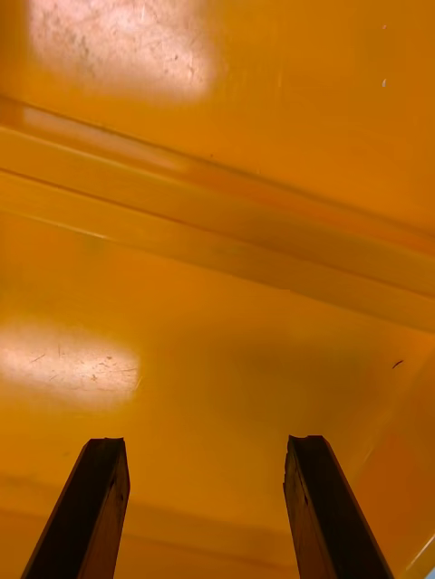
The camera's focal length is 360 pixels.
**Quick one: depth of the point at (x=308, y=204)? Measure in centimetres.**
19.1 centimetres

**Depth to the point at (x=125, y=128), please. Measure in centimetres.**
18.0 centimetres

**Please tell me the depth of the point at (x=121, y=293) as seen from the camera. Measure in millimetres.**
213 millimetres

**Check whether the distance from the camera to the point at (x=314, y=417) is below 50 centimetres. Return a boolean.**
true

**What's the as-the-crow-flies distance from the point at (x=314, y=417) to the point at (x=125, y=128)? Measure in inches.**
8.6 inches

